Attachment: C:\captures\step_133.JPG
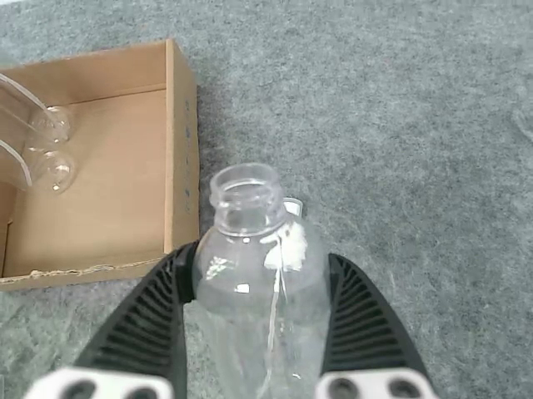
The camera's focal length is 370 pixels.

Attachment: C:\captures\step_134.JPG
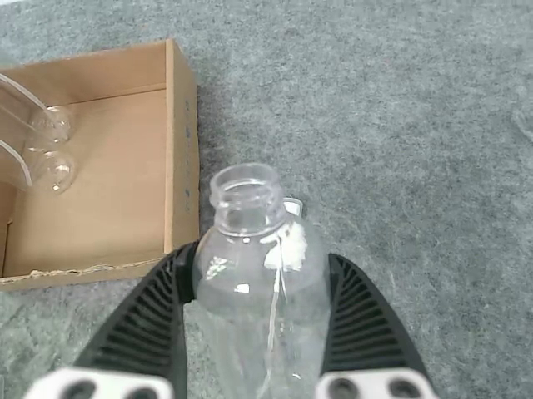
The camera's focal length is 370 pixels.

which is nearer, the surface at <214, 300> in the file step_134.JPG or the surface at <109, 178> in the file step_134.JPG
The surface at <214, 300> in the file step_134.JPG
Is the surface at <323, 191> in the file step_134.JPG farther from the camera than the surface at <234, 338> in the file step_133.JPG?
Yep
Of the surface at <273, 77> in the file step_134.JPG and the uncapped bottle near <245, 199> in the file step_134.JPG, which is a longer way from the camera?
The surface at <273, 77> in the file step_134.JPG
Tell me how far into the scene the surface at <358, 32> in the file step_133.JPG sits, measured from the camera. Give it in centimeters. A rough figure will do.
33 cm
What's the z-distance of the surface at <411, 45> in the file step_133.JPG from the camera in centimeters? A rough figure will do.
32 cm
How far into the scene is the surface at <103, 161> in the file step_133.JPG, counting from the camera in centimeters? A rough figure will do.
31 cm
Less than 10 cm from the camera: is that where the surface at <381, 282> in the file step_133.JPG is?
Nope
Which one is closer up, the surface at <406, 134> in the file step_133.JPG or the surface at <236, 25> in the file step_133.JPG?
The surface at <406, 134> in the file step_133.JPG
